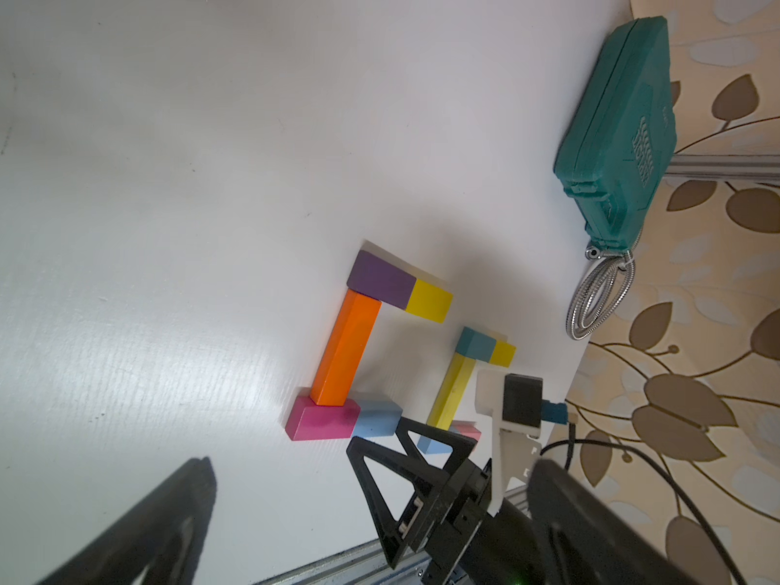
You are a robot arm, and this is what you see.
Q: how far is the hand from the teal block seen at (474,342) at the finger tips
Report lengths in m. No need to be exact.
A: 0.30 meters
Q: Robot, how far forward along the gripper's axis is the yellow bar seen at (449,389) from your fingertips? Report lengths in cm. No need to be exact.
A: 23 centimeters
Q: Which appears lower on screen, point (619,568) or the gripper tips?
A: point (619,568)
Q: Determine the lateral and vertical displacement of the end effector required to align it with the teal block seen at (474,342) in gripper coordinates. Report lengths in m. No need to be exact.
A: right 0.12 meters and down 0.13 meters
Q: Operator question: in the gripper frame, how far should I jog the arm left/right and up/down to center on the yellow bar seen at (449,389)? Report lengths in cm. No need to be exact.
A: right 9 centimeters and down 18 centimeters
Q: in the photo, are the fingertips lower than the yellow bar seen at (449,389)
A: yes
